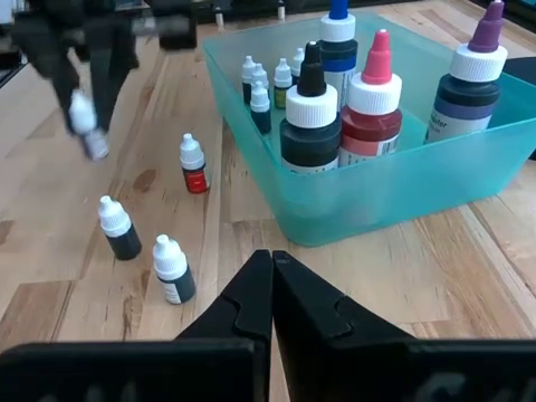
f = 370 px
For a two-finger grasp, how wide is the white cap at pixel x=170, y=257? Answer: 18 millimeters
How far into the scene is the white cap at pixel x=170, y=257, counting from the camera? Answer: 196 millimeters
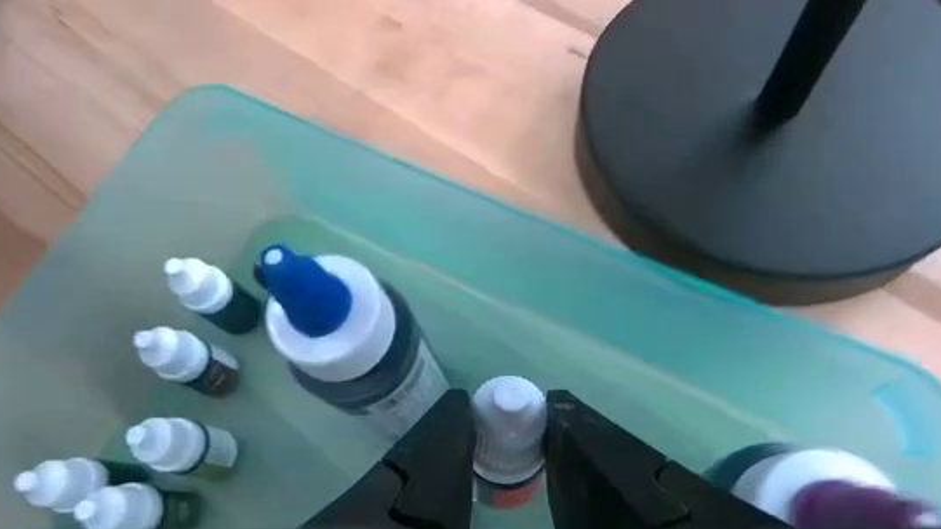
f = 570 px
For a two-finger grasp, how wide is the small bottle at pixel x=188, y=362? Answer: 17 millimeters
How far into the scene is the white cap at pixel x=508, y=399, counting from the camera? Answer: 98 millimeters
